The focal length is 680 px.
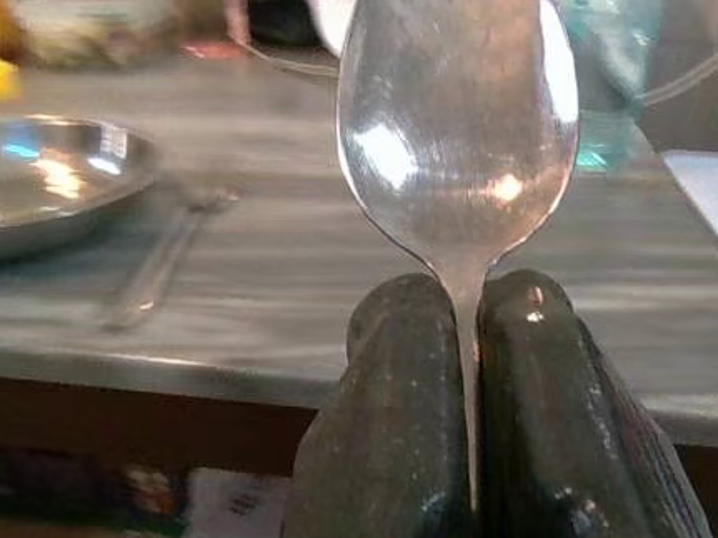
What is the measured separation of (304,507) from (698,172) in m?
0.46

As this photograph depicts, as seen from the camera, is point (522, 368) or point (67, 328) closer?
point (522, 368)

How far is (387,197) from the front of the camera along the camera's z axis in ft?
0.38

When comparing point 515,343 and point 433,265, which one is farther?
point 433,265

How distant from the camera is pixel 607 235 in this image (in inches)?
13.93

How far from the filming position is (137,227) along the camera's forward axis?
35.4 cm

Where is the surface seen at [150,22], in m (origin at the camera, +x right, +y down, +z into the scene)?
(-0.197, -0.236, 0.666)

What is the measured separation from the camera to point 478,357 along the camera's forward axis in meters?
0.09

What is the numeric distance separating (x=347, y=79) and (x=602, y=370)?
0.07 metres

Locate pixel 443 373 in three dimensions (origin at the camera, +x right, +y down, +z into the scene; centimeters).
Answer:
(0.9, 1.1, 6.8)

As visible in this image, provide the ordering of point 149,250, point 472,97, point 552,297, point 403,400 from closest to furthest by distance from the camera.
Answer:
point 403,400 < point 552,297 < point 472,97 < point 149,250

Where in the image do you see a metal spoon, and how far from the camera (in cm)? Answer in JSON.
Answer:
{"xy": [460, 87], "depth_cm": 11.0}

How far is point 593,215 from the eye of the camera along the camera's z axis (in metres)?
0.38

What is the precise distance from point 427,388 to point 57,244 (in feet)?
1.00

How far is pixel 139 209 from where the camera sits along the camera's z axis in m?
0.37

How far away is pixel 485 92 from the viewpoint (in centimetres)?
11.0

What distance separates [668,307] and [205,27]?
0.58 metres

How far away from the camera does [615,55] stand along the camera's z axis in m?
0.41
